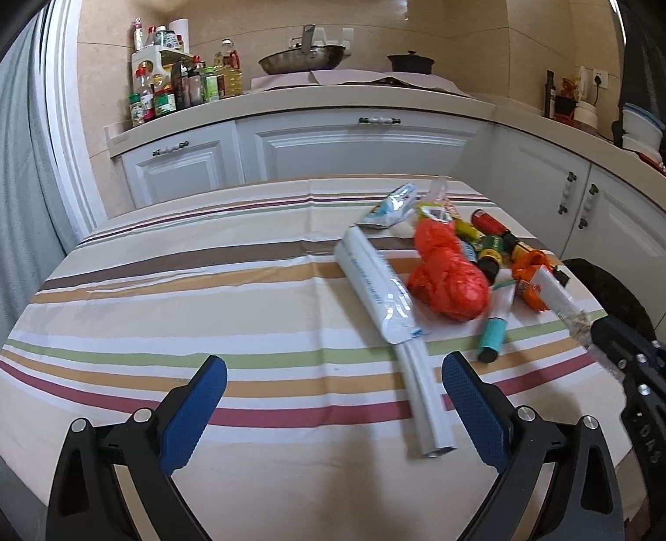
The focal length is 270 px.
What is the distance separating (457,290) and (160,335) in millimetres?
222

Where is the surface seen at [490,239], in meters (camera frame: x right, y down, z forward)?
(0.159, -0.033, 0.236)

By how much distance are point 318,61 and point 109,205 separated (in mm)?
793

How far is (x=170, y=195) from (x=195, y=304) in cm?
66.3

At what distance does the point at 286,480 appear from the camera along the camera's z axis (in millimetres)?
101

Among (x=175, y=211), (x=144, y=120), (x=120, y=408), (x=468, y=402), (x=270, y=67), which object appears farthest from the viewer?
(x=270, y=67)

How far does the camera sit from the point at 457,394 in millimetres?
91

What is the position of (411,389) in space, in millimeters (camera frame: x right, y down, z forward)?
(45, 67, 136)

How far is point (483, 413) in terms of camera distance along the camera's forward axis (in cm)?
6.9

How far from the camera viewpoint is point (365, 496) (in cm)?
9.3

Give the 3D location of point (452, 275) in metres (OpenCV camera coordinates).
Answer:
(0.080, 0.003, 0.168)

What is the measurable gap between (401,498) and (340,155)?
2.505 ft

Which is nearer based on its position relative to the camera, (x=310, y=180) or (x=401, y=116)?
(x=310, y=180)

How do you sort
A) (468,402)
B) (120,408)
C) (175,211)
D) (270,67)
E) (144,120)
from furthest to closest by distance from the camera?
(270,67) → (144,120) → (175,211) → (120,408) → (468,402)

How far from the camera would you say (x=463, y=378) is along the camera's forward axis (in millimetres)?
87

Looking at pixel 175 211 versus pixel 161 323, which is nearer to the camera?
pixel 161 323

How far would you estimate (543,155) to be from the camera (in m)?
0.514

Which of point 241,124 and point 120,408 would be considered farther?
point 241,124

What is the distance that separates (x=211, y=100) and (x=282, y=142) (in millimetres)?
381

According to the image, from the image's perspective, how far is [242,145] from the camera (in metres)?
0.654

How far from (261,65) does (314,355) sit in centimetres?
100.8

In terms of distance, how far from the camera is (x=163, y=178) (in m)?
0.649

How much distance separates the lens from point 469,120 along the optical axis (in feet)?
2.188
